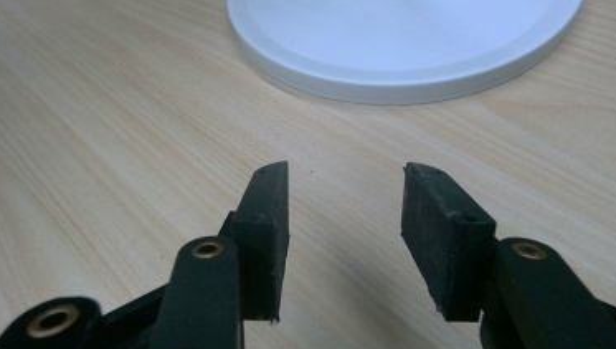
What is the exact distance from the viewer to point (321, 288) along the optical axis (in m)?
0.132

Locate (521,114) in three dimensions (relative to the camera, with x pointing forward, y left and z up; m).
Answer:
(0.160, -0.097, 0.027)

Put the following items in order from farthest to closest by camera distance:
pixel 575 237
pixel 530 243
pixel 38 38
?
pixel 38 38, pixel 575 237, pixel 530 243

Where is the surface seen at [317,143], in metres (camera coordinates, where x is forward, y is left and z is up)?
(0.168, -0.005, 0.015)

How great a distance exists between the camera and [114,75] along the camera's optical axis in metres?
0.217

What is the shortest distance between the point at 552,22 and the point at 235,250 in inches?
7.50

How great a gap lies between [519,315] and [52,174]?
0.205 m

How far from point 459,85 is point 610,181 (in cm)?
7.1

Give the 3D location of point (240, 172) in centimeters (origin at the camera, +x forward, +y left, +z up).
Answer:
(16.5, 3.1, 0.1)

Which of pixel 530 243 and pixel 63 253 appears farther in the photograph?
pixel 63 253

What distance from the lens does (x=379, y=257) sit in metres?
0.135

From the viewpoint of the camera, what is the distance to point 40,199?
0.568ft

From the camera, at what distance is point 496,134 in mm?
156

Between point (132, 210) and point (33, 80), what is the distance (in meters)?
0.135

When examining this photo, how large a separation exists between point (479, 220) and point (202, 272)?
2.11 inches

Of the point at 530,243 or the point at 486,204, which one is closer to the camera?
the point at 530,243

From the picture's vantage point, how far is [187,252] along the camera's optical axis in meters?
0.069

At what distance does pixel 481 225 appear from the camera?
0.227 ft

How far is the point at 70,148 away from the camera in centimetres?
18.9

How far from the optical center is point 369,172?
0.510 feet

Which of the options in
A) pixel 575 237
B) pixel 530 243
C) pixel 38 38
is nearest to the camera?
pixel 530 243

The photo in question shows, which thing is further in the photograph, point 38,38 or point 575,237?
point 38,38
